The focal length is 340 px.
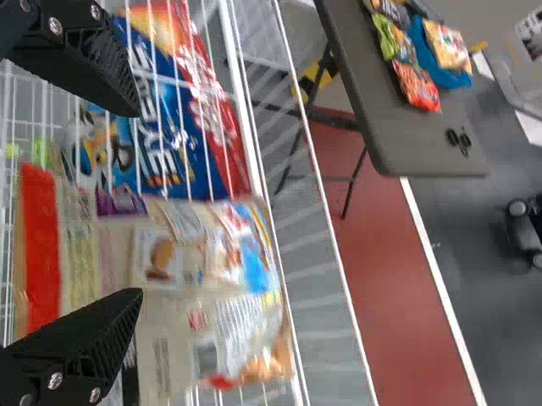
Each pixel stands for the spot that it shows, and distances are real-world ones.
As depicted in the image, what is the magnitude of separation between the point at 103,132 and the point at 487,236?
10.581 ft

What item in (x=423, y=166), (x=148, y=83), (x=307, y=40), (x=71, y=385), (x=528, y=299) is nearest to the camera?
(x=71, y=385)

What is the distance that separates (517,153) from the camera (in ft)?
13.773

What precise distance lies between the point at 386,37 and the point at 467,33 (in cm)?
86.3

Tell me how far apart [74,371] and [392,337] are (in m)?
1.961

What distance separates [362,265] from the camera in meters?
1.863

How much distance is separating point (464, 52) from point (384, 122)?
22.01 inches

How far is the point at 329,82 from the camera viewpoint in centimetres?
183.9

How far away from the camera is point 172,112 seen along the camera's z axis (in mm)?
382

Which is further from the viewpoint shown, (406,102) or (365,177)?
(365,177)

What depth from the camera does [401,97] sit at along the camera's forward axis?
1083mm

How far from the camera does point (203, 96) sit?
0.394 m

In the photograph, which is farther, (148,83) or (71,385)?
(148,83)

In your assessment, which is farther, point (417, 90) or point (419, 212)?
point (419, 212)

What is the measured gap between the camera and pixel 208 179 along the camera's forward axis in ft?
1.240

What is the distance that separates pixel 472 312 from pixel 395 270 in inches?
32.58

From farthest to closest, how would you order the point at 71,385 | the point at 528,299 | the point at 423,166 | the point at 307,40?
1. the point at 528,299
2. the point at 307,40
3. the point at 423,166
4. the point at 71,385

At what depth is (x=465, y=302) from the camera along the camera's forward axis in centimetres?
233.0

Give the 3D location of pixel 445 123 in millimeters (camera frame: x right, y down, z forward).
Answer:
(624, -287, 1217)

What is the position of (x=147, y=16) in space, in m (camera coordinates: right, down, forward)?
(-0.155, -0.226, 0.403)

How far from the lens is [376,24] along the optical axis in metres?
1.100

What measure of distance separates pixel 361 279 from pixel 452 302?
88.6cm

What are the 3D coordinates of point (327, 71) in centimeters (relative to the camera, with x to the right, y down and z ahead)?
(28.4, -70.3, 179.8)
